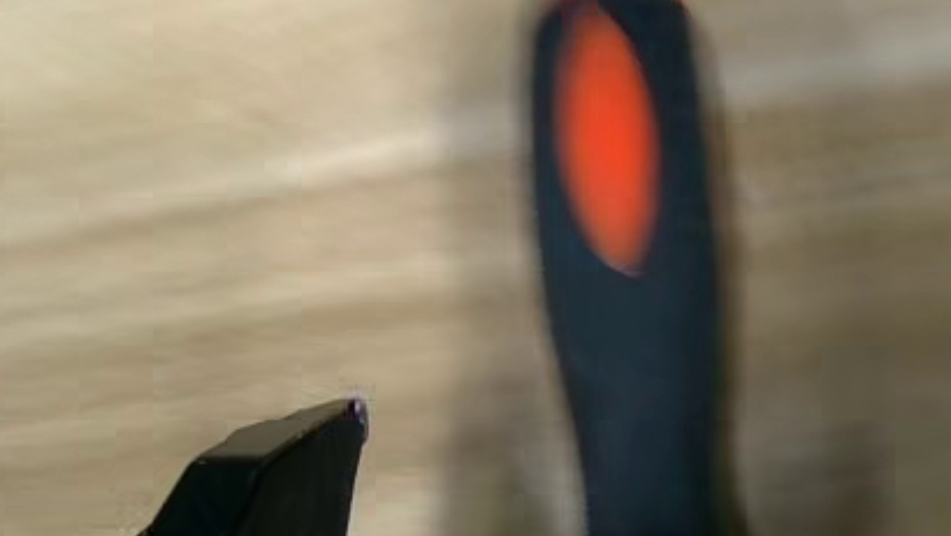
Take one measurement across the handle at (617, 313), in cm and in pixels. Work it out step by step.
Actual size ~ 2.4 cm
Opposite edges: (549, 319), (724, 304)
Size in pixels = sqrt((724 - 549)**2 + (319 - 304)**2) = 176 px
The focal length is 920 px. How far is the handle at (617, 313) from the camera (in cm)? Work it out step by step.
Distance = focal length * actual size / size in pixels = 920 * 2.4 / 176 = 12.5 cm
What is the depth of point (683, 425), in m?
0.119
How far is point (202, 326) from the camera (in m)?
0.144
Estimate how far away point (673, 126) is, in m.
0.126
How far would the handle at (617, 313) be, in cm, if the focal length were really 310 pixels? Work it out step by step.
Distance = focal length * actual size / size in pixels = 310 * 2.4 / 176 = 4.2 cm
